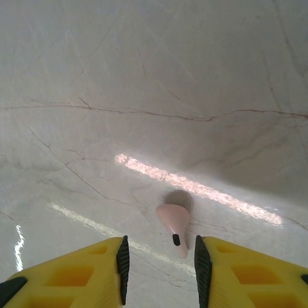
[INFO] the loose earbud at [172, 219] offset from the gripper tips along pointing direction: 3 centimeters
